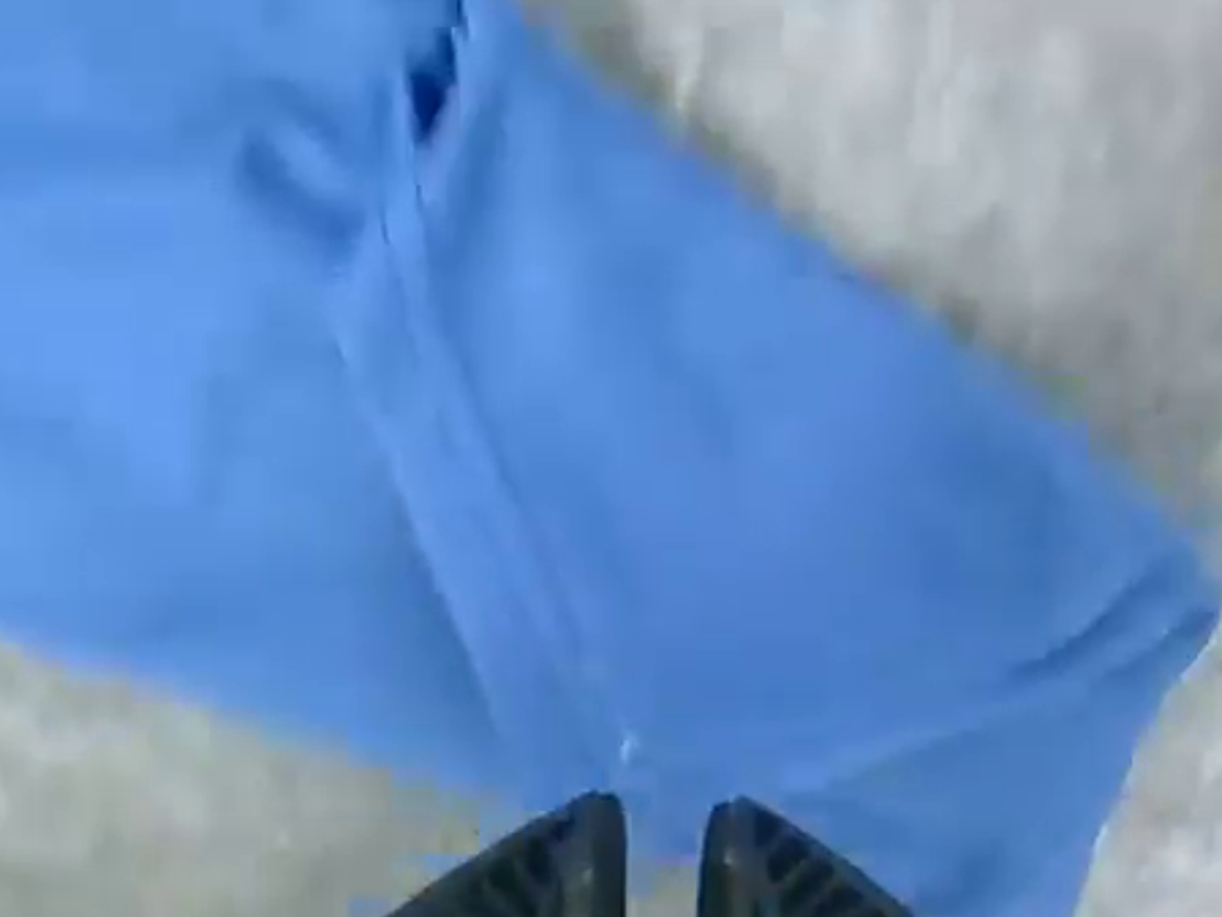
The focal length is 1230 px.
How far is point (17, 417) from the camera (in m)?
0.211
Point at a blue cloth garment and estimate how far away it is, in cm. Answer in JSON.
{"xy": [311, 365], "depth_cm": 21.1}
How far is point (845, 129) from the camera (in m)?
0.204
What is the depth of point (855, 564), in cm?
22.9
